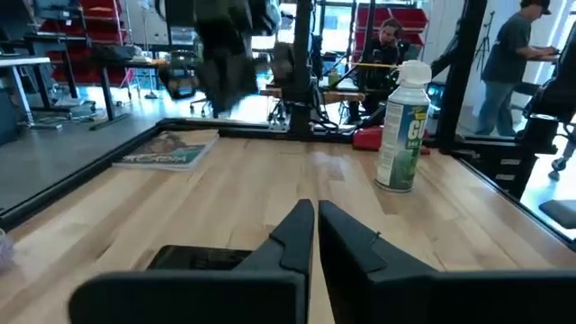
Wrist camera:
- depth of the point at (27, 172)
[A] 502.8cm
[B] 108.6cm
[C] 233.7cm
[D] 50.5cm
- C
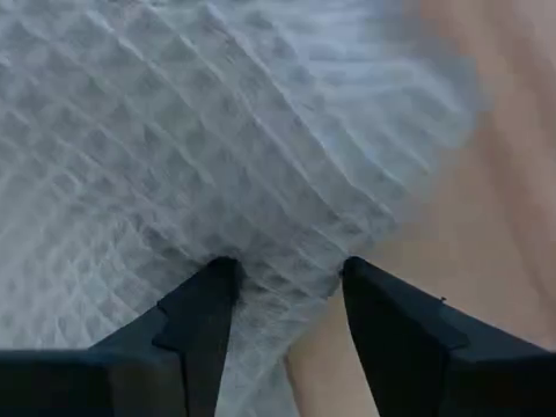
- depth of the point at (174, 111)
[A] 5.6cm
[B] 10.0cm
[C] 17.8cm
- B
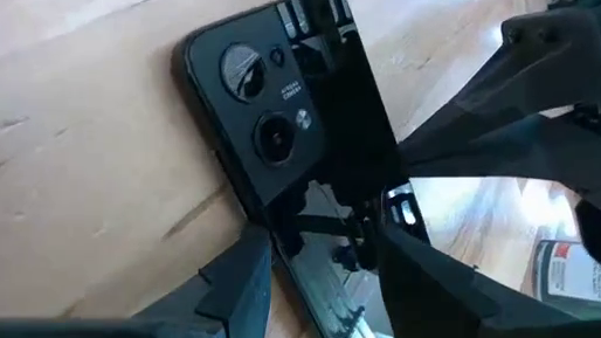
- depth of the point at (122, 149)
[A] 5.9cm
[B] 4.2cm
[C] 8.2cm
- C
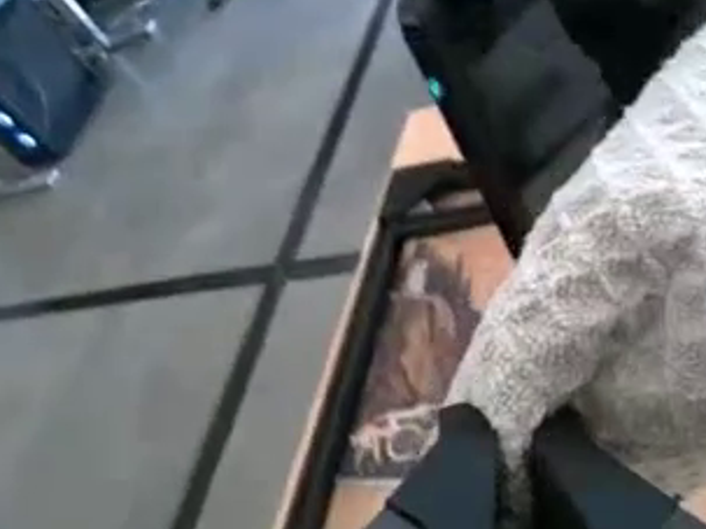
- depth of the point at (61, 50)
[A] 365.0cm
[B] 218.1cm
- A
